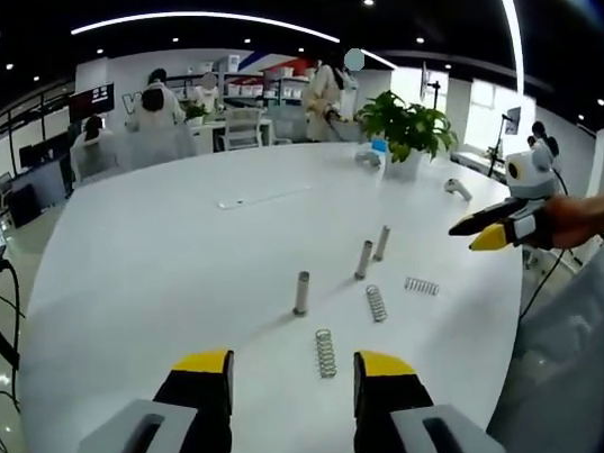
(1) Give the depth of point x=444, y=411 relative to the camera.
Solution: Point x=444, y=411 lies at roughly 5.0 cm from the camera.
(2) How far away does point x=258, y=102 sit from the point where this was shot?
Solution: Measured from the camera, point x=258, y=102 is 478.3 cm away.
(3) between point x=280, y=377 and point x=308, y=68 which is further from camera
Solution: Comparing point x=280, y=377 with point x=308, y=68, the object at greater depth is point x=308, y=68.
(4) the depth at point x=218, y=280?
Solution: By my estimate, point x=218, y=280 is 29.9 cm from the camera.
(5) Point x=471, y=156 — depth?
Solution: Looking through the camera, point x=471, y=156 is about 303.9 cm away.
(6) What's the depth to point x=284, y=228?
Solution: Point x=284, y=228 sits 43.3 cm from the camera.
